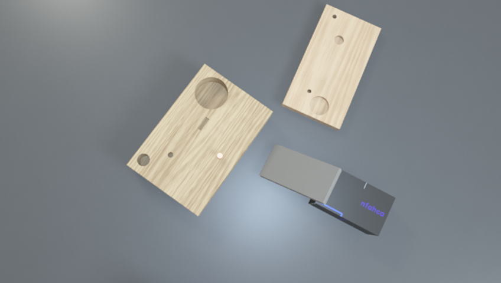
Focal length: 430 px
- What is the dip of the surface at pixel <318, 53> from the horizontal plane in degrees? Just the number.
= 0
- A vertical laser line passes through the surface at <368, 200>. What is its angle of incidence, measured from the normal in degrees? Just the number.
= 0
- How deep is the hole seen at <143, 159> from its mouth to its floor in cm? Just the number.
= 2.2
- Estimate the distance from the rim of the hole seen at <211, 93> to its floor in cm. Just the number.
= 2.1
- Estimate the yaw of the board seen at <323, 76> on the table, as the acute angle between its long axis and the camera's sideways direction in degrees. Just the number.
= 66
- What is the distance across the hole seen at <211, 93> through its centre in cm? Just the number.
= 4.4
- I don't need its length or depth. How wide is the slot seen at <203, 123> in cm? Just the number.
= 0.6
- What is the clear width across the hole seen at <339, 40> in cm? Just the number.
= 1.4
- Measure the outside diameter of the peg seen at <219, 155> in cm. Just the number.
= 0.7
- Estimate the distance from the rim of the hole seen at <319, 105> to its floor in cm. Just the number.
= 0.6
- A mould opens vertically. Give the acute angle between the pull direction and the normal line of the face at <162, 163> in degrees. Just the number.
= 0
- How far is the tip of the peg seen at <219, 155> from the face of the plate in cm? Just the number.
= 1.1
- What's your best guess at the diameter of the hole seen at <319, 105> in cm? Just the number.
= 2.8
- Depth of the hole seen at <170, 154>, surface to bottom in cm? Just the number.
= 1.1
